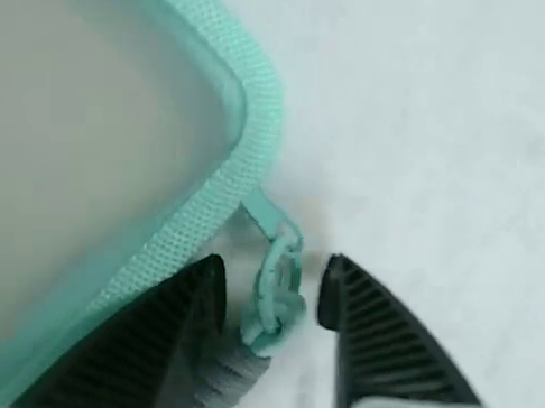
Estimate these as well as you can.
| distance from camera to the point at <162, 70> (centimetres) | 14.4 |
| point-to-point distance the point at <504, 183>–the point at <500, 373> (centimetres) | 5.7 |
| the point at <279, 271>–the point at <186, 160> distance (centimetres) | 4.2 |
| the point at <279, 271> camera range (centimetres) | 13.5 |
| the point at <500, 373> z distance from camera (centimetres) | 15.5 |
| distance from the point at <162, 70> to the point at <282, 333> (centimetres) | 8.1 |
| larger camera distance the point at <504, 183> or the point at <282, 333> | point at <504, 183> |
